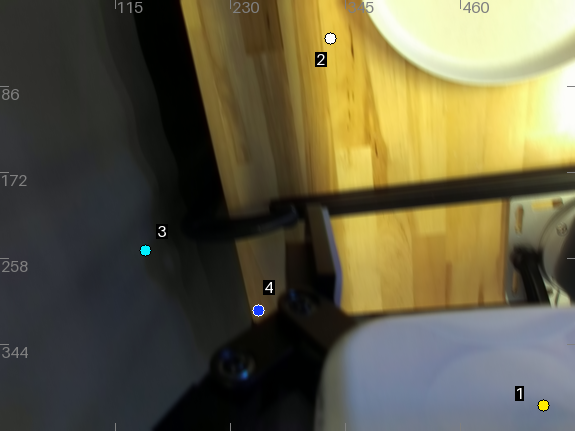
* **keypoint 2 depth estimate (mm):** 375
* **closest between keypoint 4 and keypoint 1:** keypoint 1
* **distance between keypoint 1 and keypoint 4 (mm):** 451
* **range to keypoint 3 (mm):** 462
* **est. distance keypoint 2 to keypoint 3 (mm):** 288
